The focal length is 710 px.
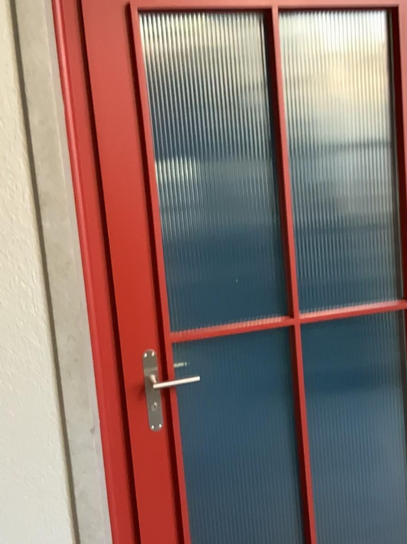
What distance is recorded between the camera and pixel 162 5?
187cm

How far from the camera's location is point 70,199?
1.85 meters

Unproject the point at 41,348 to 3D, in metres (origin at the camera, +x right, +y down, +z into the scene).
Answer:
(-0.41, 0.19, 1.83)

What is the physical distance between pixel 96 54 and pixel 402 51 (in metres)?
0.90

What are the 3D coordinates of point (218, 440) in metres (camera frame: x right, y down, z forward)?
(0.04, 0.49, 2.07)

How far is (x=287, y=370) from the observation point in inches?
82.8

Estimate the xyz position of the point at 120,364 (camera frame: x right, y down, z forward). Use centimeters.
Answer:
(-23, 26, 197)

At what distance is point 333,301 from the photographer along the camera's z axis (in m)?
2.16

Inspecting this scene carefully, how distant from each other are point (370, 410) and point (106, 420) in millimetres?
801

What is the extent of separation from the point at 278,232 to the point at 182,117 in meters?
1.02

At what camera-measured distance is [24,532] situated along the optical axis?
1.88 metres

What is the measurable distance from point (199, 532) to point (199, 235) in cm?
88

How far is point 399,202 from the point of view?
2.09m

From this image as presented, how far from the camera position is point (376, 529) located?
2.22 meters

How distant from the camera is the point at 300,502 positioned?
213 centimetres

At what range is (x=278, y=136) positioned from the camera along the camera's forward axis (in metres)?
2.01

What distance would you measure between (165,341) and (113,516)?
0.52 metres
